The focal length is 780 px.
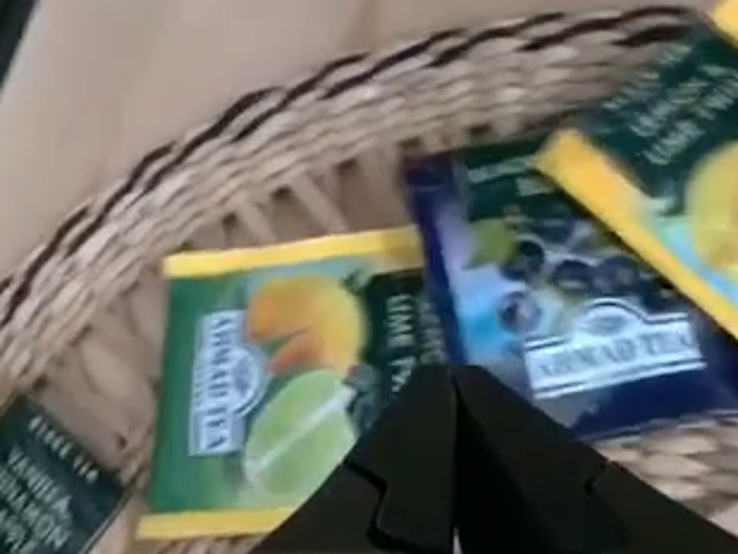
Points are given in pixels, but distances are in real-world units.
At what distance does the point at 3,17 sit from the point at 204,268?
142mm

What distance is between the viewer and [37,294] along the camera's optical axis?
203 millimetres

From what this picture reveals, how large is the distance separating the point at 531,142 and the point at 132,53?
0.13 m

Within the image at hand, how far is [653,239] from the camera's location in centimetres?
15.5

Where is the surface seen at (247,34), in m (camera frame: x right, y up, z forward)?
(-0.035, 0.070, 0.225)

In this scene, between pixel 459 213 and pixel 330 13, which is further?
pixel 330 13

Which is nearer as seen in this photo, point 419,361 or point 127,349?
point 419,361

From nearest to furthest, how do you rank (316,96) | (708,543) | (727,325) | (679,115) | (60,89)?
(708,543) → (727,325) → (679,115) → (316,96) → (60,89)

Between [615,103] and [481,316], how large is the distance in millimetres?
58

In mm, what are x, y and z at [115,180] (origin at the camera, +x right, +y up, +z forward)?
(-69, 27, 214)

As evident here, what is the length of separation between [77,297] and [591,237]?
126 millimetres

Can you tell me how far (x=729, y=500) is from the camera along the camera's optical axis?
0.443 ft

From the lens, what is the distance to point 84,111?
0.23m

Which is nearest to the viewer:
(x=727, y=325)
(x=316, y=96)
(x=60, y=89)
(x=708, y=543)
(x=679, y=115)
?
(x=708, y=543)

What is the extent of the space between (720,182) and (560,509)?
114 millimetres

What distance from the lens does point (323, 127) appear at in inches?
7.81

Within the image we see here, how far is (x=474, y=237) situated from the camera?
6.55 inches

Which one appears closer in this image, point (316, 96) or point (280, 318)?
point (280, 318)

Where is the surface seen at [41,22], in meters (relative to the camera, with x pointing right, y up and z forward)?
(-0.107, 0.083, 0.253)

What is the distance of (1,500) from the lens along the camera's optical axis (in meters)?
0.17

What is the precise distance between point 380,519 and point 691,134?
5.13 inches

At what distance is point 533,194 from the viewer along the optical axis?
0.17 metres

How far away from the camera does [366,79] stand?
202 millimetres
